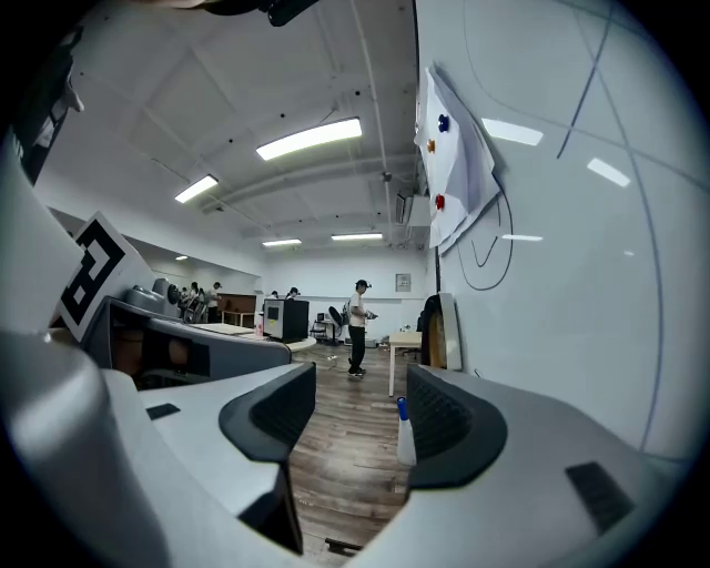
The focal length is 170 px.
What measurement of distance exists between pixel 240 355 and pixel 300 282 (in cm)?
535.7

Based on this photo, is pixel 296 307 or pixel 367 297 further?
pixel 367 297

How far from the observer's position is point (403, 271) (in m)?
4.760

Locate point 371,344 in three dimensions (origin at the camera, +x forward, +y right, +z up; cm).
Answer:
(442.7, 34.9, -173.6)

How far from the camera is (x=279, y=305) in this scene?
1.735 meters

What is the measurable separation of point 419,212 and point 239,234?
5052 mm

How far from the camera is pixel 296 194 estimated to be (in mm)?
3166

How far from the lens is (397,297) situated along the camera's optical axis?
467.6 centimetres

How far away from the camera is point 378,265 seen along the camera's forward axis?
4871 mm

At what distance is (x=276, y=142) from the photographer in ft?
4.663

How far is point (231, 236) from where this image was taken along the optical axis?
4.171 m

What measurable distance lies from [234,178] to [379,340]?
5177mm

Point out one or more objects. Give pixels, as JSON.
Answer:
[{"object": "marker", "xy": [405, 434]}]

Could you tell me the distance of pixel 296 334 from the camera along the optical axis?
6.009 ft

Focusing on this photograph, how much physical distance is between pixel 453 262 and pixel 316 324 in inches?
201.09

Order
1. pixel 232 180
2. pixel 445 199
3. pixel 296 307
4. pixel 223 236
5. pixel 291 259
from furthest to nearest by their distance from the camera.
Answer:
pixel 291 259, pixel 223 236, pixel 232 180, pixel 296 307, pixel 445 199

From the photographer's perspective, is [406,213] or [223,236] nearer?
[406,213]

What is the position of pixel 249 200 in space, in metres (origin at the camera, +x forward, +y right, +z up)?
(3.067, -2.395, 1.783)
